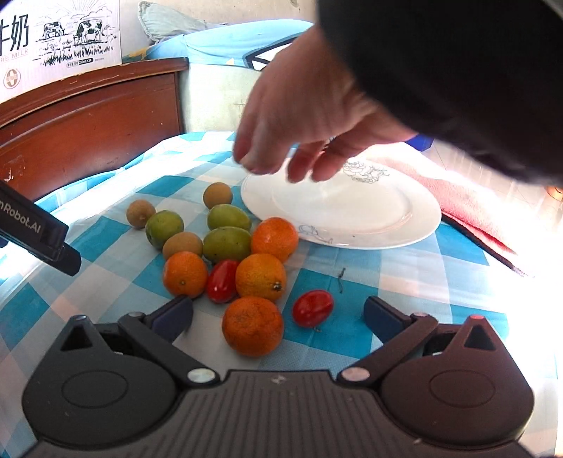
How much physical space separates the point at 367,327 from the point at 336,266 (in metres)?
0.055

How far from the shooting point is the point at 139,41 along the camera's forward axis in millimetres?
558

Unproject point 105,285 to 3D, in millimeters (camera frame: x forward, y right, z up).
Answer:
(166, -132, -38)

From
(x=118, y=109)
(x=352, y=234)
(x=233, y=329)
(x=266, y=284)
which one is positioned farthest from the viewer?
(x=118, y=109)

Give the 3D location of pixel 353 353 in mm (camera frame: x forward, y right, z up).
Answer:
(129, 41, -64)

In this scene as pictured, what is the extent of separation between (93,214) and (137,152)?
20.7 centimetres

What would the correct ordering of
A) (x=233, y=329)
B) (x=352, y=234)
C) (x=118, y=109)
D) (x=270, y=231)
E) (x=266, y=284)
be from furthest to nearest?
(x=118, y=109) → (x=352, y=234) → (x=270, y=231) → (x=266, y=284) → (x=233, y=329)

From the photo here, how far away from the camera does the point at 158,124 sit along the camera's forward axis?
439 millimetres

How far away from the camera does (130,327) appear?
2.88 inches

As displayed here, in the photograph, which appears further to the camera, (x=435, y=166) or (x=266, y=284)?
(x=435, y=166)

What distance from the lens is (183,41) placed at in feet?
1.341

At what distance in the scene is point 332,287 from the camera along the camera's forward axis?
16.8 centimetres

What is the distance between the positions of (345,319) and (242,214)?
0.112 m

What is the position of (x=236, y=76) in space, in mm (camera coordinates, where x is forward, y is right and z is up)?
(418, -76, 296)

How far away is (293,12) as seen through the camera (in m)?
1.526

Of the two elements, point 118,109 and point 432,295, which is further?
point 118,109

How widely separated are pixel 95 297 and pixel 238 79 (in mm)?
433

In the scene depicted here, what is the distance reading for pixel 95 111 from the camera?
0.296 meters

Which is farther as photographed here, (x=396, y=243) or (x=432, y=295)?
(x=396, y=243)

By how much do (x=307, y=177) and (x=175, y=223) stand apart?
16.5 centimetres

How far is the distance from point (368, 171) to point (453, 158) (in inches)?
65.47

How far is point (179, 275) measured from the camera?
0.148 meters

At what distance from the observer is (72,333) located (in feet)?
0.205
